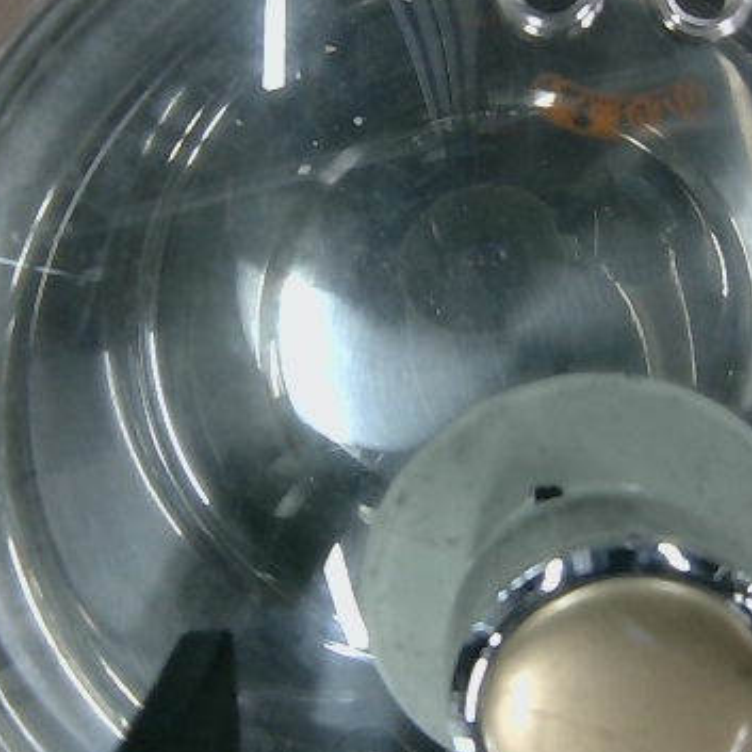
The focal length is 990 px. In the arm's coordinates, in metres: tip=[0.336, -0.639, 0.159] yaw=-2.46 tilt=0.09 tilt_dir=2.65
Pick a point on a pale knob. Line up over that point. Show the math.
Pale knob: at (623, 697)
Going straight down, the gripper lands at: (528, 646)
Gap right in the image ≈ 0.009 m
Gap up in the image ≈ 0.014 m (measured parallel to the ground, though from here the point appears below the landing spot)
Image right, in the arm's axes = (cos(yaw), sin(yaw)) = (cos(-2.46), sin(-2.46)) = (-0.777, -0.630)
Image up, in the arm's axes = (-sin(yaw), cos(yaw)) = (0.630, -0.777)
Move = gap right * image right + gap up * image up = 0.009 * (-0.777, -0.630) + 0.014 * (0.630, -0.777) = (0.002, -0.017) m
New position = tip + move = (0.336, -0.639) + (0.002, -0.017) = (0.338, -0.656) m
Length of the move = sqrt(0.002^2 + (-0.017)^2) = 0.017 m
Lined up to begin with (within 0.02 m)? 0.017 < 0.02, so yes
